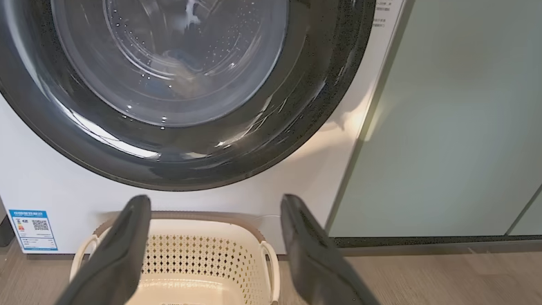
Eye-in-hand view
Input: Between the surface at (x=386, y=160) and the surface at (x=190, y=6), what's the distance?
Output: approx. 40.2 centimeters
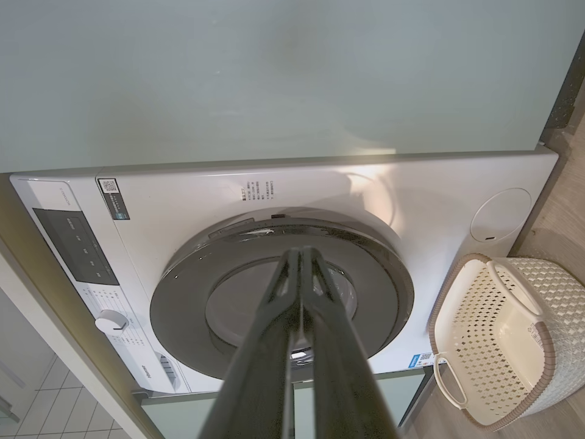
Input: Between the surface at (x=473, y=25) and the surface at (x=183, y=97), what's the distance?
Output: approx. 34.6 centimeters
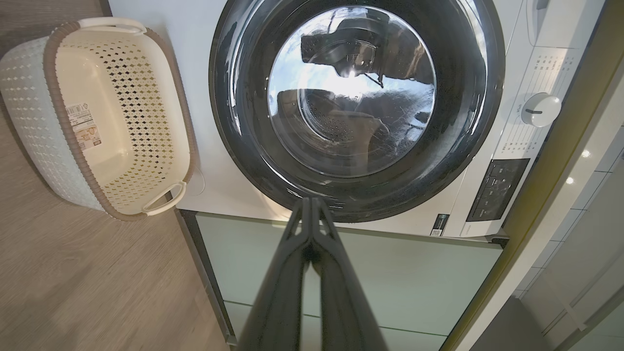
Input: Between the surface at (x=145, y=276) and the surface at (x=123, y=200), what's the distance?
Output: approx. 28.1 centimeters
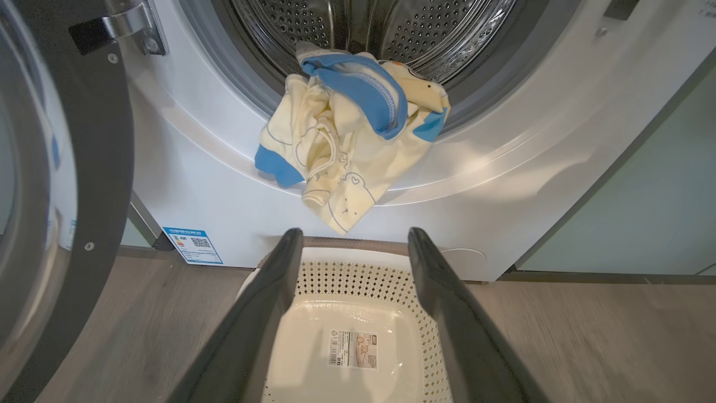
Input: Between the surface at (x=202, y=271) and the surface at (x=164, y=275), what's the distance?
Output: approx. 7.4 centimeters
